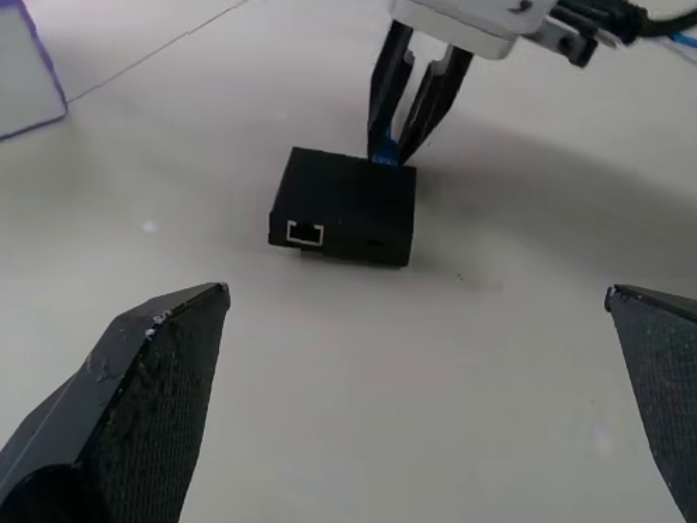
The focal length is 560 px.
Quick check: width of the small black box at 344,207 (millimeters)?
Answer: 52 mm.
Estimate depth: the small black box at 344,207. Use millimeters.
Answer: 208 mm.
